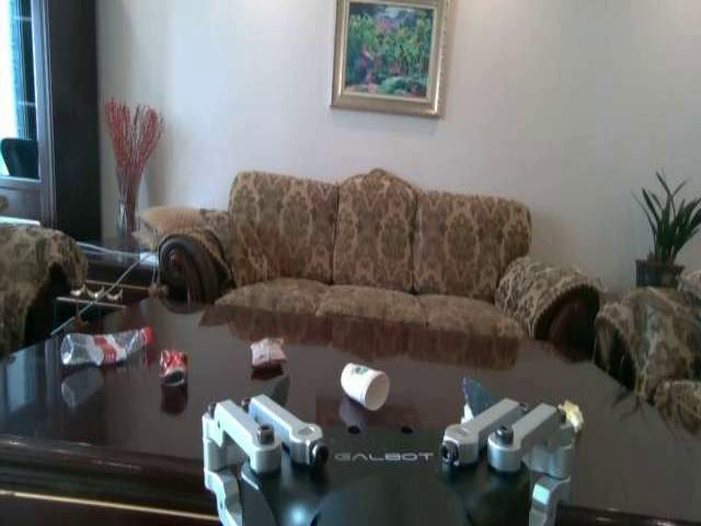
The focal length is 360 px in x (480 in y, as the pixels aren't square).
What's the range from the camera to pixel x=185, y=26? 2.66 metres.
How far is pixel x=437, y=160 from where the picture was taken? 2.64 metres.
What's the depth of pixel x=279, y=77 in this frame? 2.65 metres.
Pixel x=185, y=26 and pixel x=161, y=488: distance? 2.77 metres.
